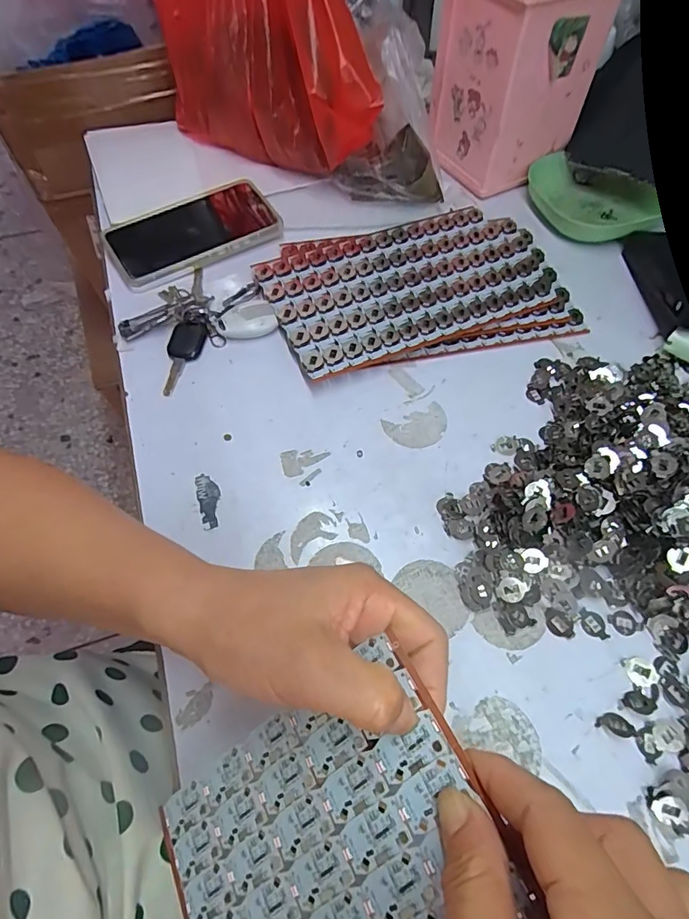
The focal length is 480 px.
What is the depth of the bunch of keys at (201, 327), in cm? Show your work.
Edges: (162, 388), (276, 319)
Actual span ≈ 12.1 cm
Span in the image = sqrt((276 - 162)^2 + (388 - 319)^2) = 133 px
Depth = focal length * actual span / span in the image = 480 * 12.1 / 133 = 43.7 cm
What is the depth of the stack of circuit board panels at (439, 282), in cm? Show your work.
Edges: (276, 325), (556, 272)
Actual span ≈ 27.5 cm
Span in the image = sqrt((556 - 276)^2 + (325 - 272)^2) = 285 px
Depth = focal length * actual span / span in the image = 480 * 27.5 / 285 = 46.3 cm
